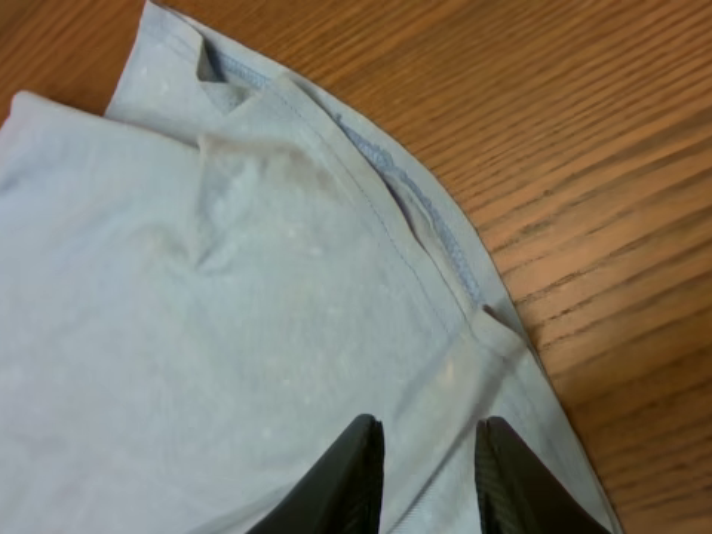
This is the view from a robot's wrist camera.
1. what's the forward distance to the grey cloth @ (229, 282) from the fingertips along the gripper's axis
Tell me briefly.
0.130 m from the fingertips.
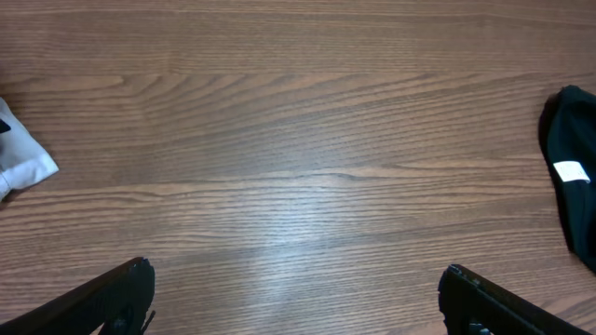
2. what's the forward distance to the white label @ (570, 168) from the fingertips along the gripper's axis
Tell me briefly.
0.258 m from the fingertips.
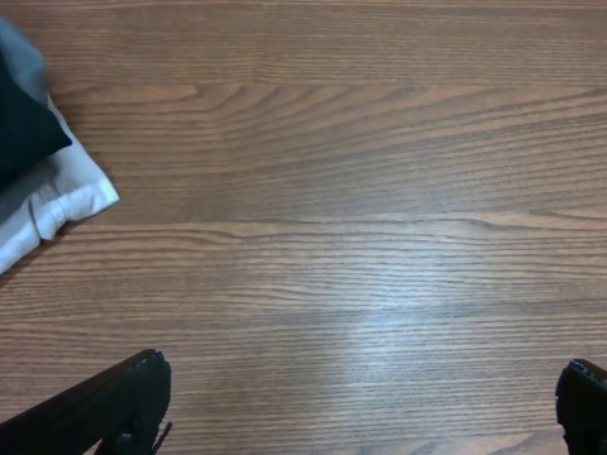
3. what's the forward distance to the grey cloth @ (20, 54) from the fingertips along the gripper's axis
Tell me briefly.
0.211 m from the fingertips.
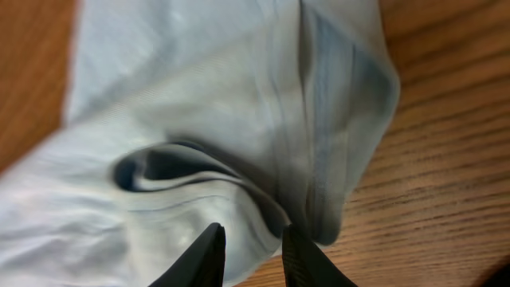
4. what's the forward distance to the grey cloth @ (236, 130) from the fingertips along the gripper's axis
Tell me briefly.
0.043 m from the fingertips.
